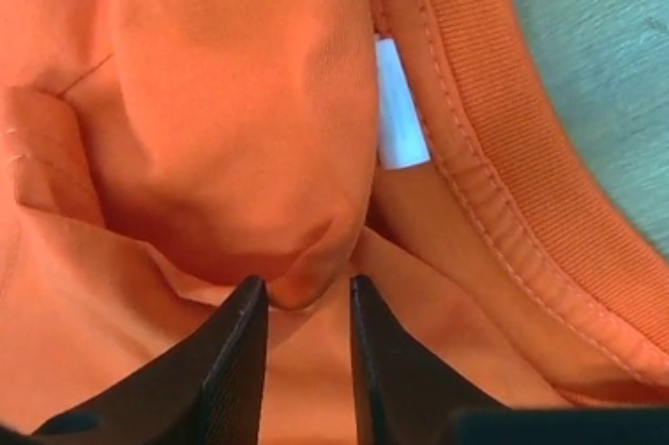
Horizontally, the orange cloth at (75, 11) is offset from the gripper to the left.
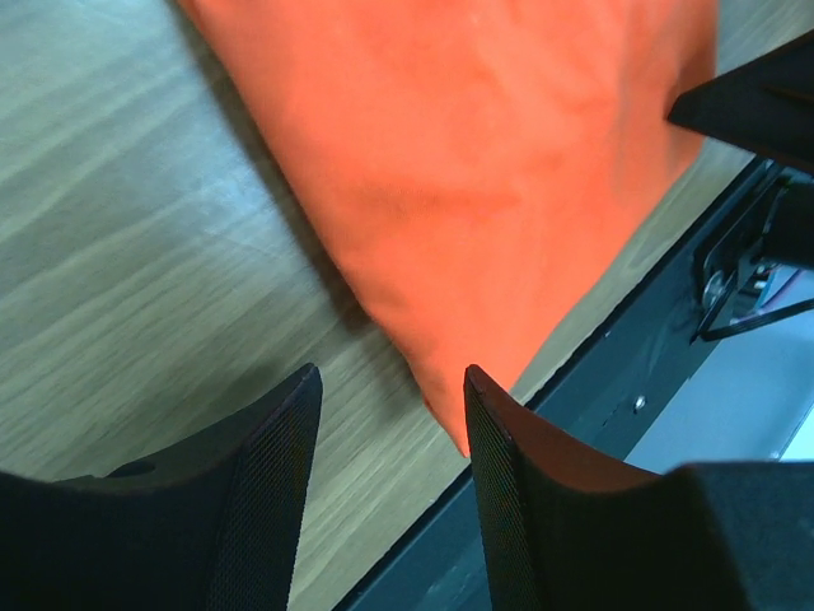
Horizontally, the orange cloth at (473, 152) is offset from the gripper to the right.
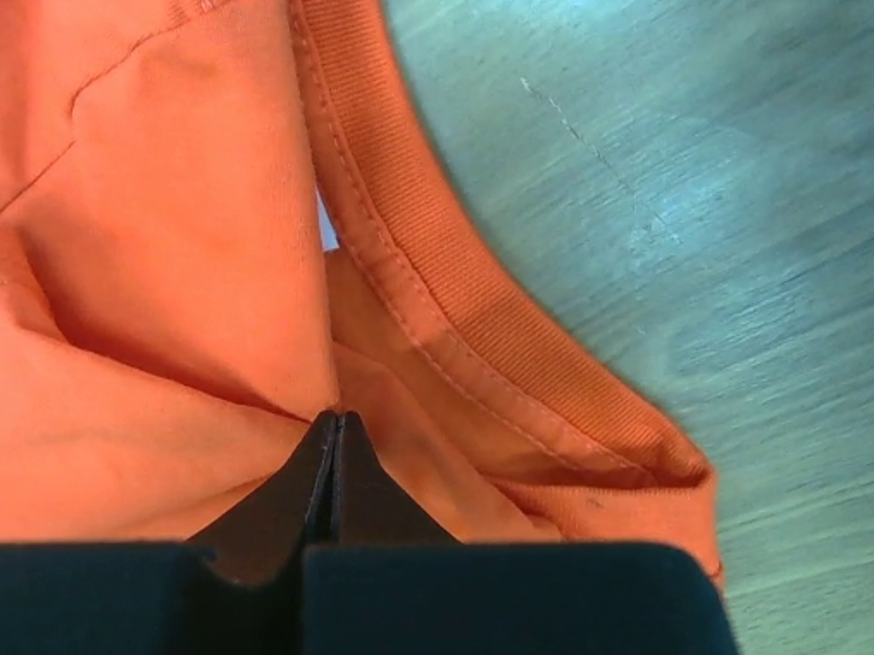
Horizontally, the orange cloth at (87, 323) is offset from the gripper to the left.
